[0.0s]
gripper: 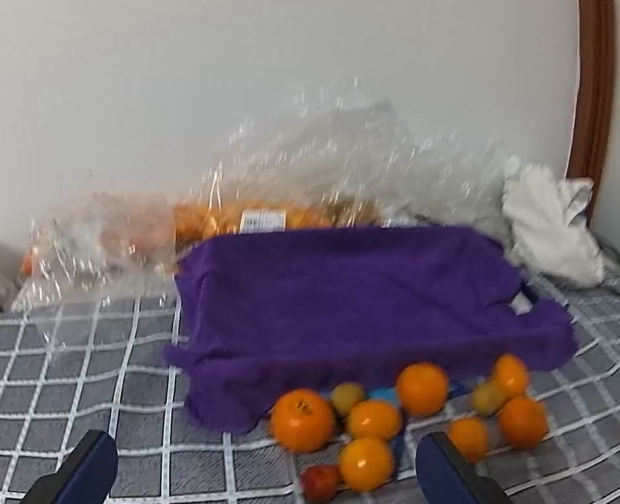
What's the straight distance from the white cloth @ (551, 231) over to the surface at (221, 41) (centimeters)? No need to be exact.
49cm

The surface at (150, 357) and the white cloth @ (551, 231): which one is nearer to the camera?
the surface at (150, 357)

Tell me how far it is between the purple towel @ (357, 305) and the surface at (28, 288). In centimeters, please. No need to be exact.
34cm

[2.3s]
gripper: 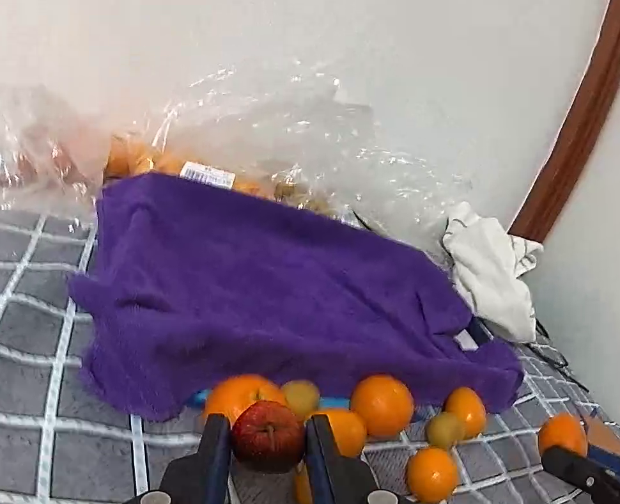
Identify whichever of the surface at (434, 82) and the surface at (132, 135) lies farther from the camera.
the surface at (434, 82)

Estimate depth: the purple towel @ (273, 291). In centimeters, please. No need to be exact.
31cm

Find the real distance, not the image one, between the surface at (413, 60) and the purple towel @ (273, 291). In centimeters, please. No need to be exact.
43cm

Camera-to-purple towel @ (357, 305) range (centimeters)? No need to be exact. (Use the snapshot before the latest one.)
38cm

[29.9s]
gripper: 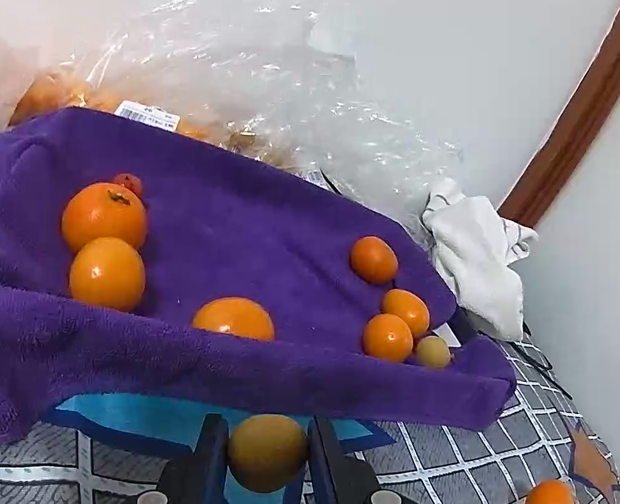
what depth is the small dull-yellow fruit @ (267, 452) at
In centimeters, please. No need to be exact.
10cm

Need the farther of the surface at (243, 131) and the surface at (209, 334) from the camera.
the surface at (243, 131)

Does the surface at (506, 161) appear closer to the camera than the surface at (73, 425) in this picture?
no

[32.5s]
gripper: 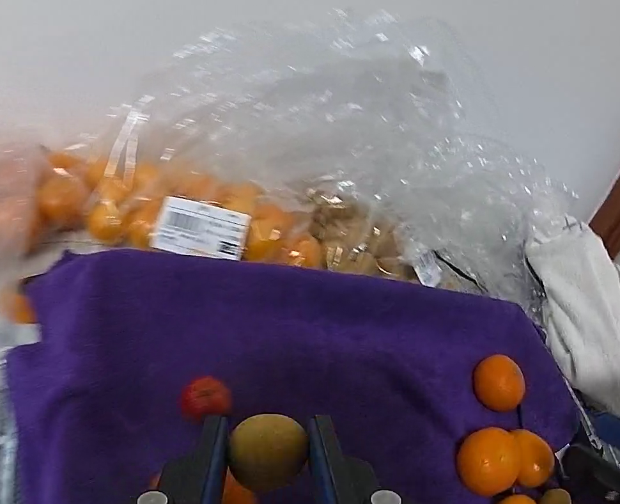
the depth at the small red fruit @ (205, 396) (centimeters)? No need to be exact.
16cm

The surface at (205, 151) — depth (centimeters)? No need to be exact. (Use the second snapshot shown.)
43cm

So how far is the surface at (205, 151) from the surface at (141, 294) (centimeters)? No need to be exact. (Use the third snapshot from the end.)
29cm

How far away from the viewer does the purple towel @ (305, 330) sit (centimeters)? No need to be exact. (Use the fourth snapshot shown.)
23cm

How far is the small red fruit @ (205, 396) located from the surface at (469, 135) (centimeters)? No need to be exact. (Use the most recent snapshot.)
32cm

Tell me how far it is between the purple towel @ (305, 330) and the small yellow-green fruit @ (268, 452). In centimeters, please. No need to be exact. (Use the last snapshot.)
13cm

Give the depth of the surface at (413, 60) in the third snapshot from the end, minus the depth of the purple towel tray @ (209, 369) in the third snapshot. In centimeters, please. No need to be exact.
39cm

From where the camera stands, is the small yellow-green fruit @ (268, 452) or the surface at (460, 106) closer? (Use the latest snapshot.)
the small yellow-green fruit @ (268, 452)

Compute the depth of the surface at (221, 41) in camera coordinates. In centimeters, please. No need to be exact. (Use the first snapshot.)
48cm

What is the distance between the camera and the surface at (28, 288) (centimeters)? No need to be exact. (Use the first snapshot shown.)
33cm

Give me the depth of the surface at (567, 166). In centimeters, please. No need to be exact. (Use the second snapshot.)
67cm

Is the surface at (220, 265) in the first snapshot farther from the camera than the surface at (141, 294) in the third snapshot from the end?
yes

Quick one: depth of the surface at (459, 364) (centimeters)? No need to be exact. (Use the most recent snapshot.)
26cm

